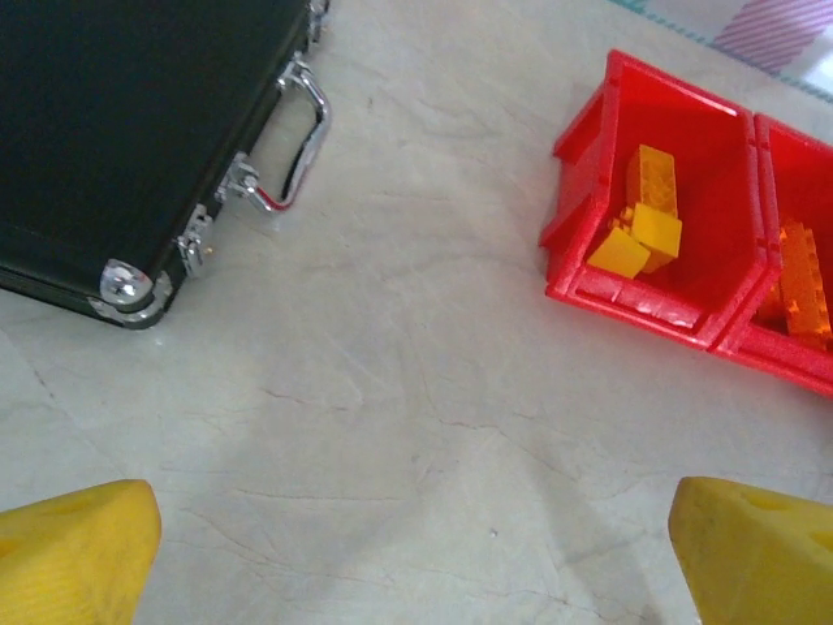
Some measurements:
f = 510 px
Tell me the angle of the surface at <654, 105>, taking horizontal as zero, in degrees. 87
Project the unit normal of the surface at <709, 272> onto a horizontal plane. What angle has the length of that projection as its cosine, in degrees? 1
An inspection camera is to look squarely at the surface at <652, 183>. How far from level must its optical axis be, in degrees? 88
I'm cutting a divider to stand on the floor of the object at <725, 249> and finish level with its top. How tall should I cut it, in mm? 75
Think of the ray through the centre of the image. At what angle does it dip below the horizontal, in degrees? 62
